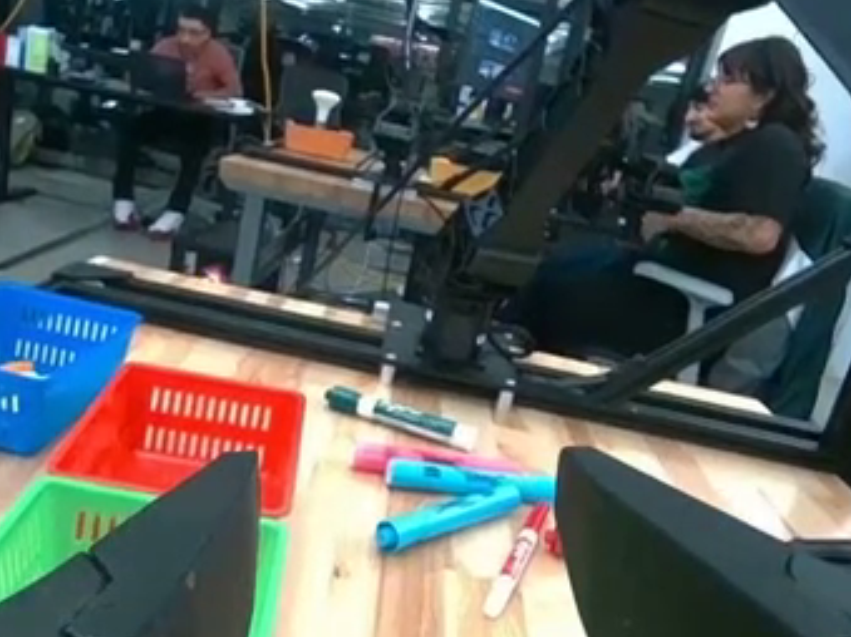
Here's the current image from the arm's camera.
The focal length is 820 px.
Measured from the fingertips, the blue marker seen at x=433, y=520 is 15.0 inches away.
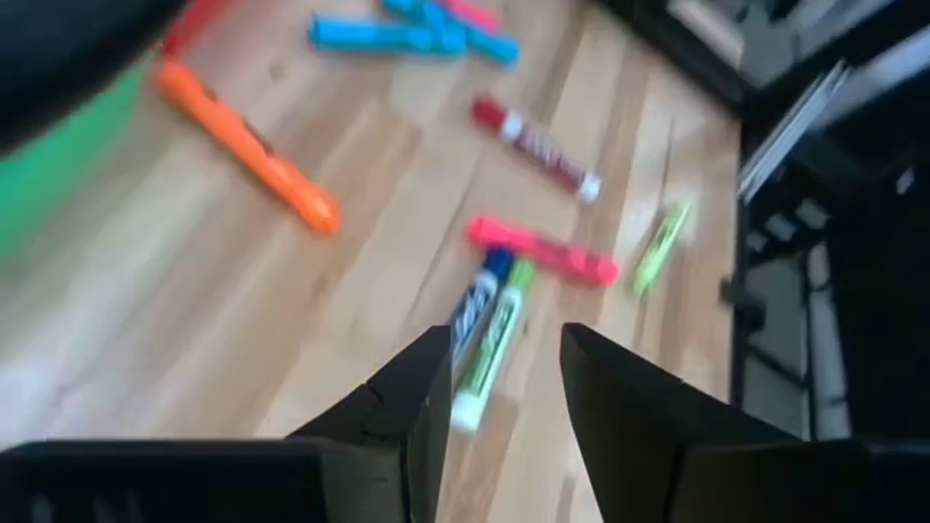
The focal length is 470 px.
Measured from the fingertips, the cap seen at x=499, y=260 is 7.9 inches away.
